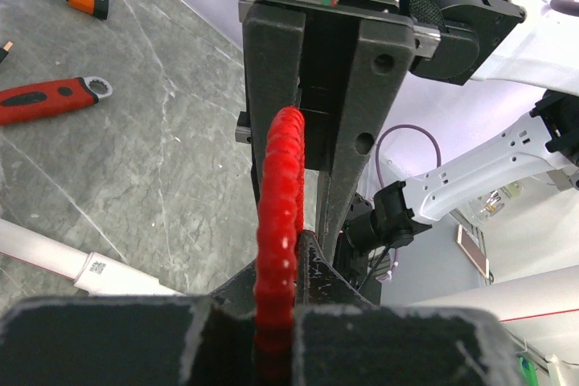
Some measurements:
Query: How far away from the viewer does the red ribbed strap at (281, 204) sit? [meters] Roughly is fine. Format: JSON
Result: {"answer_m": 0.08}
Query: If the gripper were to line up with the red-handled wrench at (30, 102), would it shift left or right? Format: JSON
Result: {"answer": "left"}
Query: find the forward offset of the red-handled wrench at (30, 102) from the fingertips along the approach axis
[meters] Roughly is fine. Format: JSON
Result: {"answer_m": 0.21}
